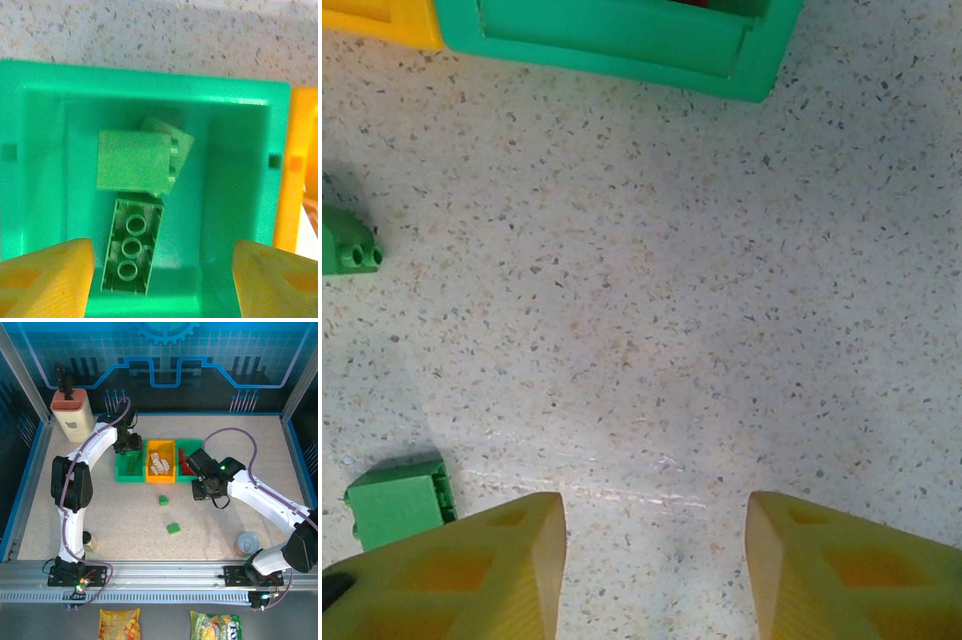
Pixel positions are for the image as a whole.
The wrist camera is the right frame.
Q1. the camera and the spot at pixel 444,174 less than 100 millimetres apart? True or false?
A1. False.

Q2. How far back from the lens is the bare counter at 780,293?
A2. 9 inches.

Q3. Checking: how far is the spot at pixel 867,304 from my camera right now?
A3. 9 inches.

